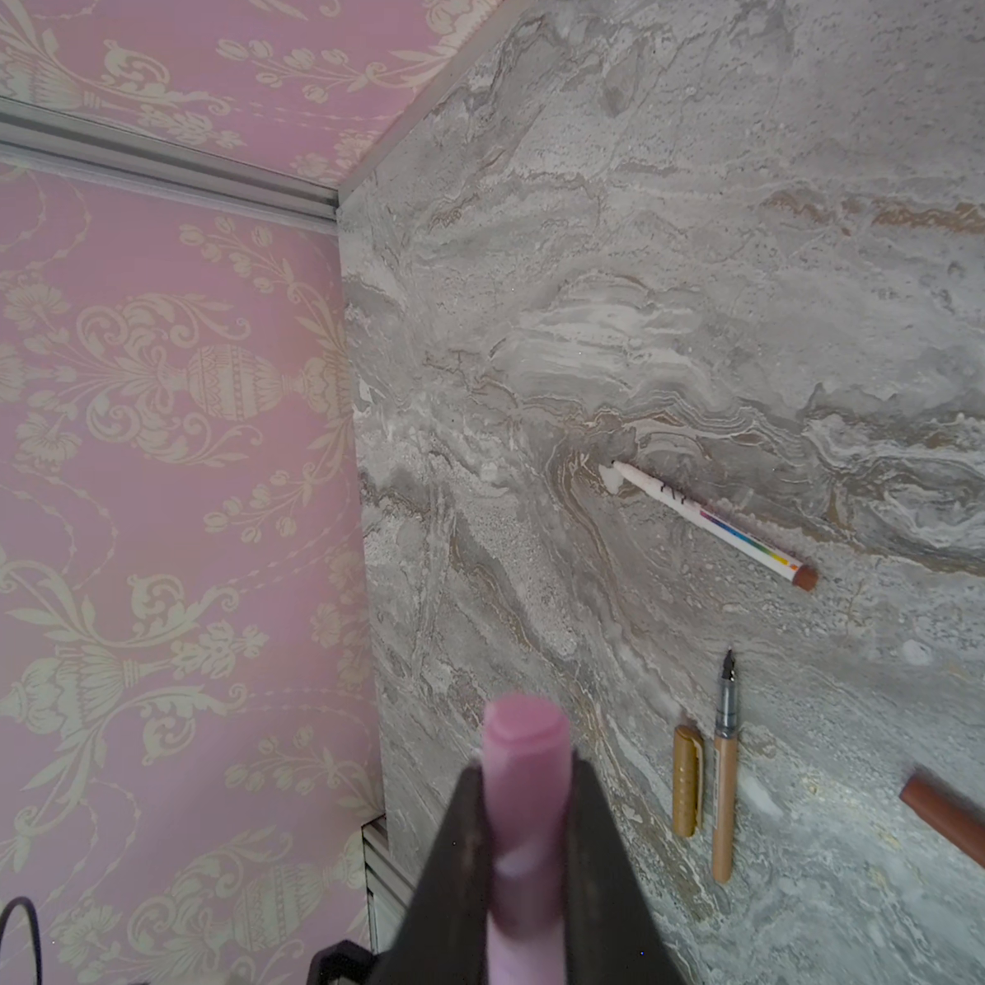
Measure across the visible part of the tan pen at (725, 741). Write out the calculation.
Actual size ≈ 12.2 cm
Opposite edges: (723, 882), (727, 651)
Size in the image = √((727 - 723)² + (882 - 651)²) = 231 px
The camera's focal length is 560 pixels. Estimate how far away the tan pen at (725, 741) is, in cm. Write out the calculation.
Distance from the camera = focal length × actual size / size in the image = 560 × 12.2 / 231 = 29.6 cm
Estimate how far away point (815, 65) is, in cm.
25.3
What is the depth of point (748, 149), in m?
0.28
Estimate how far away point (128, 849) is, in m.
0.55
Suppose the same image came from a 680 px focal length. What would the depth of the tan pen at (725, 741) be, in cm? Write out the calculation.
Distance from the camera = focal length × actual size / size in the image = 680 × 12.2 / 231 = 35.9 cm
